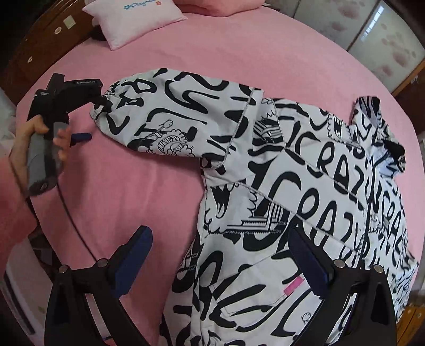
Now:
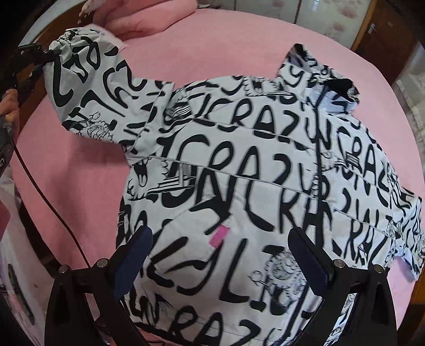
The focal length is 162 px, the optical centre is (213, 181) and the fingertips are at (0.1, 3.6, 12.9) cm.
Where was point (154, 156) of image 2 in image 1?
[243, 184]
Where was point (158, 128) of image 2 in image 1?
[247, 149]
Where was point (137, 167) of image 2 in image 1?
[217, 192]
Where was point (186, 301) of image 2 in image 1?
[241, 337]
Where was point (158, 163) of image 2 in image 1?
[246, 193]
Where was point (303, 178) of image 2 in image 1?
[356, 237]
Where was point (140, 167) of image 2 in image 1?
[221, 193]
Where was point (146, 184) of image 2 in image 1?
[224, 216]
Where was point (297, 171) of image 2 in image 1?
[354, 230]
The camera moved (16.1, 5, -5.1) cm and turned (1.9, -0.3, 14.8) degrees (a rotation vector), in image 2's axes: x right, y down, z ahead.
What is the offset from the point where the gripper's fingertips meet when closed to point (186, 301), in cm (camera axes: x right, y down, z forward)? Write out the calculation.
Match in image 1: (241, 337)
Lens distortion: too large to triangulate
Depth ≈ 21.7 cm
Right of the camera ≈ -4.6 cm
Down from the camera ≈ 20.3 cm
Offset = (right, down, depth) − fingertips = (-4.6, 20.3, 21.7) − (0.1, 3.6, 12.9) = (-4.7, 16.7, 8.8) cm
Between the fingers? no
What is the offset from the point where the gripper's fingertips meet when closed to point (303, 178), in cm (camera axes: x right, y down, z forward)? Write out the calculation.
Match in image 1: (356, 237)
Lens distortion: too large to triangulate
Depth ≈ 27.6 cm
Right of the camera ≈ 17.2 cm
Down from the camera ≈ -0.6 cm
Offset = (right, down, depth) − fingertips = (17.2, -0.6, 27.6) − (0.1, 3.6, 12.9) = (17.1, -4.2, 14.7) cm
Between the fingers? no
